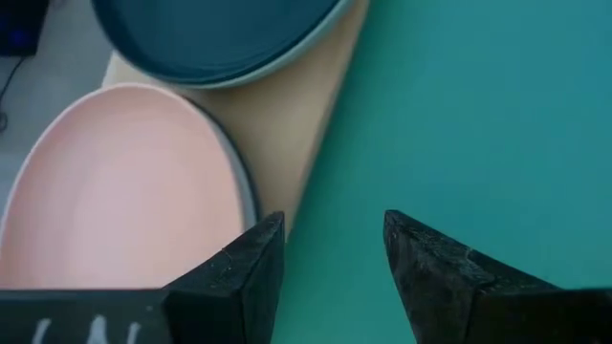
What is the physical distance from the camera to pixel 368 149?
0.737 ft

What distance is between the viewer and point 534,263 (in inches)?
7.29

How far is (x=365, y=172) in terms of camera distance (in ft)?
0.732

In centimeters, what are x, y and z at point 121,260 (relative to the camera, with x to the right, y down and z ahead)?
(-13.7, 6.3, 22.5)

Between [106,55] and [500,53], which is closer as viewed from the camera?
[500,53]

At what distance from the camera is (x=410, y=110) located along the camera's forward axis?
0.716 ft

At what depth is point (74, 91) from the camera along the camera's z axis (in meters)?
1.684

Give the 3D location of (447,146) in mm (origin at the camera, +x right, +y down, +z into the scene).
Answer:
(93, -19, 208)

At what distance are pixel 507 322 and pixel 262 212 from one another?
0.529ft

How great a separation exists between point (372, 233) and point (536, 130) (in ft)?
0.404

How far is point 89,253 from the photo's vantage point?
0.233m

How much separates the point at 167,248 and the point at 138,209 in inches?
1.58

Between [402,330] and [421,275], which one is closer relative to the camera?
[421,275]

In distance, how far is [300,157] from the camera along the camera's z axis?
196 millimetres

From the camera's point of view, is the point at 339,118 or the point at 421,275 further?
the point at 339,118

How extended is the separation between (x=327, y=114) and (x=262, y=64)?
50mm

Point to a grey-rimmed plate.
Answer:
[245, 186]

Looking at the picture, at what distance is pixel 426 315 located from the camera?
7.7cm
